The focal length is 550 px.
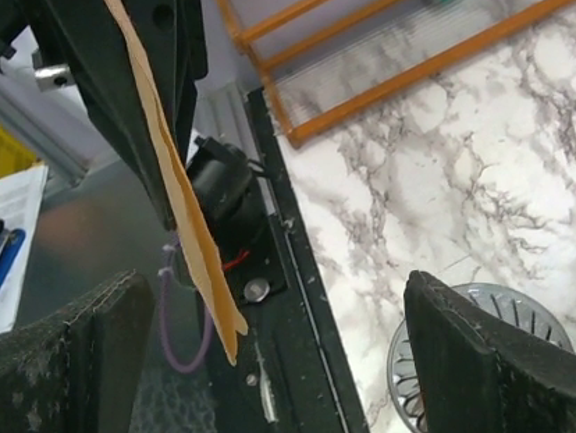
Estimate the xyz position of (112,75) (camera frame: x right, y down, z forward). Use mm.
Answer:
(-65, -52, 203)

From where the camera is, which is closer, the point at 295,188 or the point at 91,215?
the point at 295,188

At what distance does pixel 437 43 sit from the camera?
726mm

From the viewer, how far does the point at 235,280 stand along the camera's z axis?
63.9 cm

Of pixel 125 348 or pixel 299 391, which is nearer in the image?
pixel 125 348

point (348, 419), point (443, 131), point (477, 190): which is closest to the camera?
point (348, 419)

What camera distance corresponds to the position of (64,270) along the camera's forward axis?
2.545 feet

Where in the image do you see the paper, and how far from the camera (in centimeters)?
(160, 138), 18.3 centimeters

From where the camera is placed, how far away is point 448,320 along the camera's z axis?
0.341 feet

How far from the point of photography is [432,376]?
118mm

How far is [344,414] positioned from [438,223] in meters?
0.22

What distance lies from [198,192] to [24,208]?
484 millimetres

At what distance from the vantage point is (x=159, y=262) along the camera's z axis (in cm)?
70.8

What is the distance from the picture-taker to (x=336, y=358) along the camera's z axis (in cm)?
54.7

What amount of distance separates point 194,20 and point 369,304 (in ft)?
1.28

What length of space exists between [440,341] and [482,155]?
535mm

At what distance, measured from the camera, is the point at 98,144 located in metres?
0.85

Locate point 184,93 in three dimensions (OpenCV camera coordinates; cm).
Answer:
(-4.8, -5.7, 25.4)
